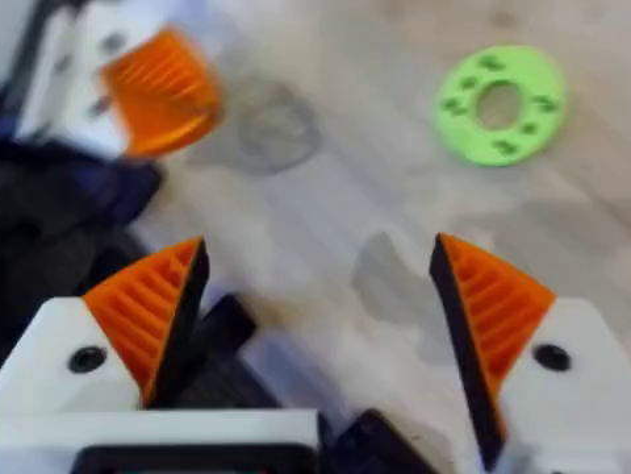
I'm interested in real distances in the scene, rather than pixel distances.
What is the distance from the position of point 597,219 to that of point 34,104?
1.286ft

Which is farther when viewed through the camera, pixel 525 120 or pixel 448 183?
pixel 448 183

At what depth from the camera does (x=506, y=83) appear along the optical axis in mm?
364

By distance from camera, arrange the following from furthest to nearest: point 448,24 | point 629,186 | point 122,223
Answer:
1. point 122,223
2. point 448,24
3. point 629,186

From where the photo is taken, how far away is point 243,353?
473 millimetres

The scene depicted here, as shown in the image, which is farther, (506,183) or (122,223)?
(122,223)

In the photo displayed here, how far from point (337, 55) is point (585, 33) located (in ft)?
0.64

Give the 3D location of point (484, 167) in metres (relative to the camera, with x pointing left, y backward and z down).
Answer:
(-0.136, -0.386, -0.056)

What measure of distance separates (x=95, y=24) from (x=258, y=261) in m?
0.24

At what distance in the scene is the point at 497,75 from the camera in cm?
36.0

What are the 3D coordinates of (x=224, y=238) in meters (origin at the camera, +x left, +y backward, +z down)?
(0.090, -0.473, 0.002)

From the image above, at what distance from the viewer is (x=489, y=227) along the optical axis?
38.8 centimetres

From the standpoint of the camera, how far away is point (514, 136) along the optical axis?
1.176ft

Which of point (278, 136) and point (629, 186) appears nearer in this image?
point (629, 186)

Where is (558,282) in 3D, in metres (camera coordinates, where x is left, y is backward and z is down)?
(-0.188, -0.375, 0.035)

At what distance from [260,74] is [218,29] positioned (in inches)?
2.56

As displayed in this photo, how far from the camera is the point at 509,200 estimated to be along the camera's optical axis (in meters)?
0.38

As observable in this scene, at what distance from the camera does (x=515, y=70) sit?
356 mm

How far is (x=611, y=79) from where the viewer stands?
352 mm

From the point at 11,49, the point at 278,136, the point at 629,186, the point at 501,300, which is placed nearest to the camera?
the point at 501,300

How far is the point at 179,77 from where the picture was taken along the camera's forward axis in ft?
0.92

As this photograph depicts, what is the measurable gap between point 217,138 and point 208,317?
173 mm

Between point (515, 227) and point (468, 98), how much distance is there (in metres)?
0.11
